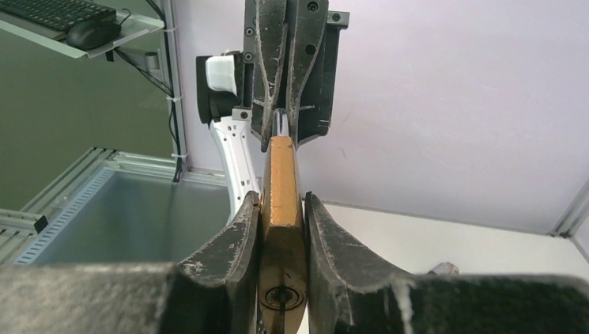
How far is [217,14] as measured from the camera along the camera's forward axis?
0.688 metres

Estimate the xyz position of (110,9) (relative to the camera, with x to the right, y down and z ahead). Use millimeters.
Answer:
(-385, -329, 694)

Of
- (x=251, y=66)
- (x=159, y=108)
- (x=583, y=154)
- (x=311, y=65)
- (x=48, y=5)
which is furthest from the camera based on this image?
(x=159, y=108)

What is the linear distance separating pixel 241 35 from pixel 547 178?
79.4 centimetres

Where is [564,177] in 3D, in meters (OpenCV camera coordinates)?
(0.650, 0.025, 0.823)

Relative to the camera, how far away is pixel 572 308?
3.3 centimetres

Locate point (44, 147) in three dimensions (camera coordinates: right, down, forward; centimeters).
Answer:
(-93.1, -7.2, 124.0)

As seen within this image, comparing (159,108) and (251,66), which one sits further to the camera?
(159,108)

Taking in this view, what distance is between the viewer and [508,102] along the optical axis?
738 mm

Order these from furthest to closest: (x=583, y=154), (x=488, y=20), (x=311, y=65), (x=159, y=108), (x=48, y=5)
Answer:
(x=159, y=108) > (x=583, y=154) > (x=48, y=5) > (x=488, y=20) > (x=311, y=65)

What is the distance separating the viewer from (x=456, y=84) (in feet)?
2.393

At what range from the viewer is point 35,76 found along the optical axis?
1.080 metres

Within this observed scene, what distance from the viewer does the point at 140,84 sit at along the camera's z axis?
1.014 metres

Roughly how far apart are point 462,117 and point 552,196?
0.336 meters

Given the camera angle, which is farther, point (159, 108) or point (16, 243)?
point (159, 108)

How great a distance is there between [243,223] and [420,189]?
2.813 ft

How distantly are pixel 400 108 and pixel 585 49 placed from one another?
1.170 ft

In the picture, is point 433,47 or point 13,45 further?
point 13,45

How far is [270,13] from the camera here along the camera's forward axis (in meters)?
0.231

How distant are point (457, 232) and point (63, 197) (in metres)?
0.944

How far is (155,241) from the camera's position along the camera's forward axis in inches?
28.15

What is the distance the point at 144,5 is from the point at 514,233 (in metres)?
1.000

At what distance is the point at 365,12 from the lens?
0.669 meters
